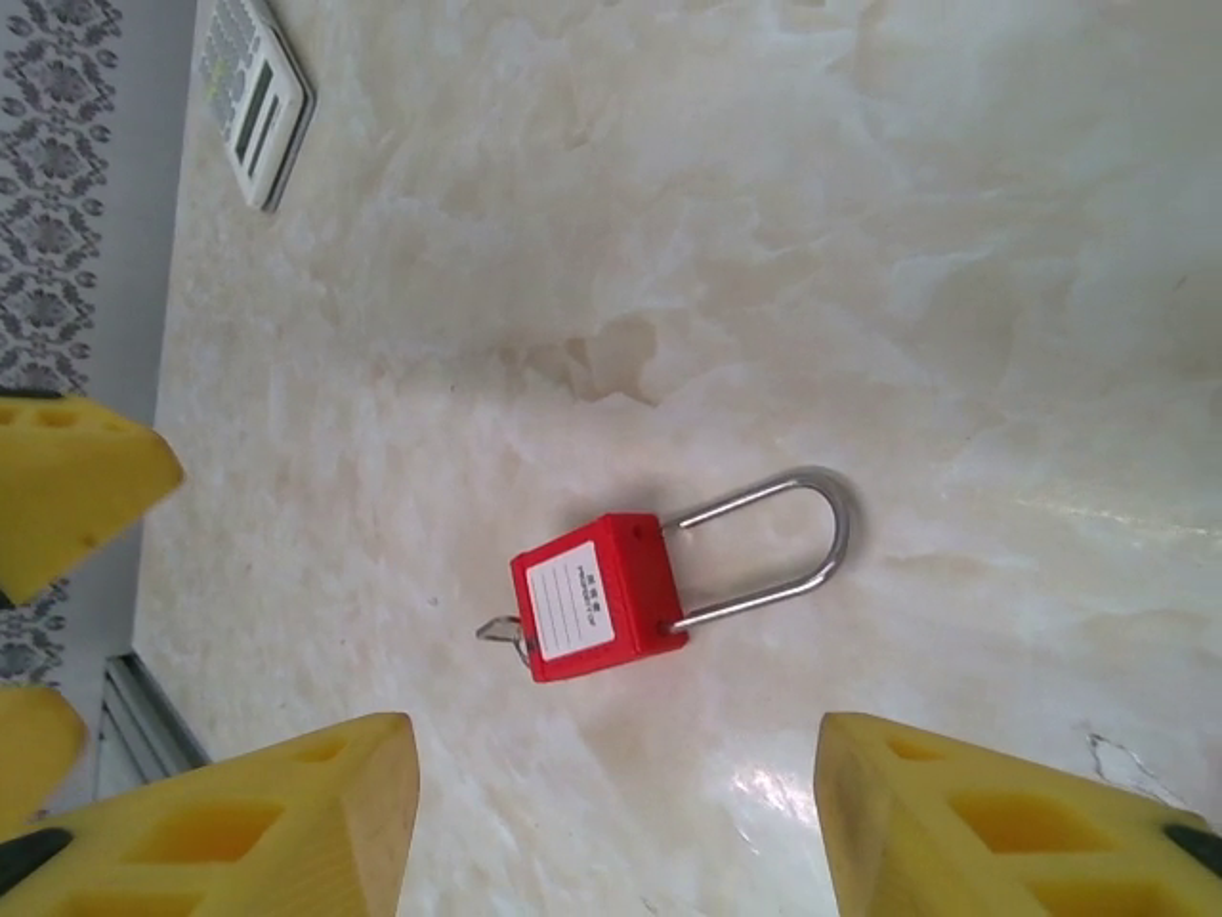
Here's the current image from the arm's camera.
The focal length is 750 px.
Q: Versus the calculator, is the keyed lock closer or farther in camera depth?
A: closer
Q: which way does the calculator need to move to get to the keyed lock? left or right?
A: right
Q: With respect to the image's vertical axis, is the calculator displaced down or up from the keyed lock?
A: up
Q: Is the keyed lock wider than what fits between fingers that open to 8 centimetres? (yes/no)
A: No.
